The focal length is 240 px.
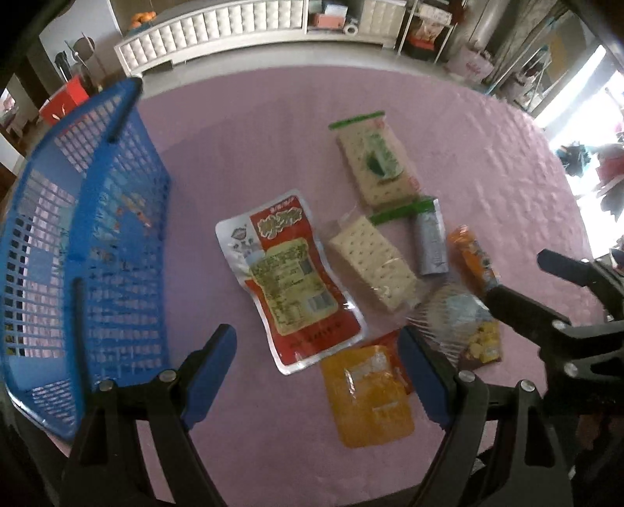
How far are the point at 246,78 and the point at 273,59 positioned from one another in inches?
42.57

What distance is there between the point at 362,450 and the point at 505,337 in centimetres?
17.5

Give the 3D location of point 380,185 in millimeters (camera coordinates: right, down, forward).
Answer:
(58, -70, 206)

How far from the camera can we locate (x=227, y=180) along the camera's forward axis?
0.200m

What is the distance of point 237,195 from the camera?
19.7 cm

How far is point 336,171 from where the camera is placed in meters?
0.209

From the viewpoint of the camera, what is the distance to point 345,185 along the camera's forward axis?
0.673 feet

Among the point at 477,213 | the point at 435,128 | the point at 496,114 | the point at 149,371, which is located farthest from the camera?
the point at 496,114

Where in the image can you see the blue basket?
(116,218)

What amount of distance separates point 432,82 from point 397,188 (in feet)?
0.862

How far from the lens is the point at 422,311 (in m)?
0.179

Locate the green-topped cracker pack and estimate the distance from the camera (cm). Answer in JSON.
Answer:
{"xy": [374, 166], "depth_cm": 21.2}

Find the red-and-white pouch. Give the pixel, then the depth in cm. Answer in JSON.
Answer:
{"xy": [290, 275], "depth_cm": 18.0}

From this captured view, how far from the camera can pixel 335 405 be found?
153 millimetres

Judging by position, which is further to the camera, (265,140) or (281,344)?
(265,140)

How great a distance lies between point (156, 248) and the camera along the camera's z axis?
17.7 centimetres

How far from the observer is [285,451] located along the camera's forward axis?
143mm

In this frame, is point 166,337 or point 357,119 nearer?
point 166,337

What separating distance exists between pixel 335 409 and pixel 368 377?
0.035 metres

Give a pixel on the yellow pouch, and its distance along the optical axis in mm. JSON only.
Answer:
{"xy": [371, 401], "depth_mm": 153}

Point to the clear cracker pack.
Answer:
(372, 263)

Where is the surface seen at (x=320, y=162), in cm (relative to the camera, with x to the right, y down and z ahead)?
(0.4, -9.4, 21.1)
